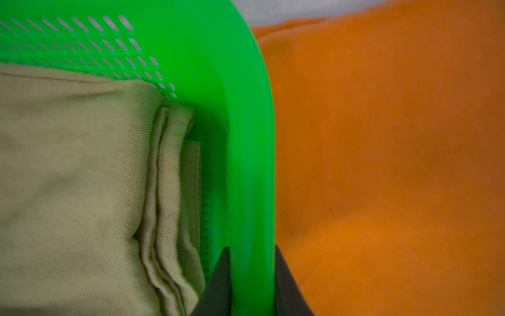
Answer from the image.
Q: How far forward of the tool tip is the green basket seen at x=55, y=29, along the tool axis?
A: 4.5 cm
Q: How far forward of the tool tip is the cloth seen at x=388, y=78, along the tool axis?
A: 9.8 cm
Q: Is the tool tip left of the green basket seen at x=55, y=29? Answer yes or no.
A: no
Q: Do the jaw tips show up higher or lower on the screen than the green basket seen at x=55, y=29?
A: lower
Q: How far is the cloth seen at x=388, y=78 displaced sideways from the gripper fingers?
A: right by 11.5 cm
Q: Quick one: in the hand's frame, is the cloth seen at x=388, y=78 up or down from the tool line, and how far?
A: up by 7.6 cm
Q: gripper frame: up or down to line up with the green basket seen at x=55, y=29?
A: up
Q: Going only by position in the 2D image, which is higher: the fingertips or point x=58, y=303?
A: the fingertips
